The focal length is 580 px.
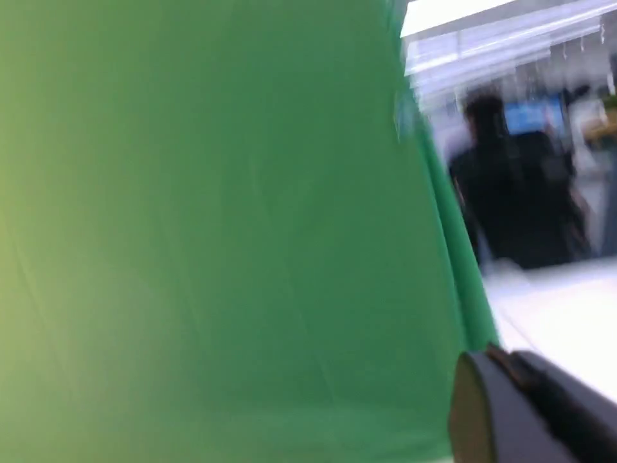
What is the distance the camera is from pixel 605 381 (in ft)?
2.85

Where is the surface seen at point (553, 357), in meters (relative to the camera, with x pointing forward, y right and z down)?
(0.973, 0.400, 0.207)

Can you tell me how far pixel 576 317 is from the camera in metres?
1.11

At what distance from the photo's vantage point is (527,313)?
1.18 m

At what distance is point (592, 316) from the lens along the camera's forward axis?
110.0 cm

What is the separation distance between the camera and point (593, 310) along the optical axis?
1.13 meters

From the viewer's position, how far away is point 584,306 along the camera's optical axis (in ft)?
3.80

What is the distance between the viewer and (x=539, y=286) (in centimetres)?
132.3

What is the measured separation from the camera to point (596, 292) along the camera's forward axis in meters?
1.22

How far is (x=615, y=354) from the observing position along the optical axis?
0.94m
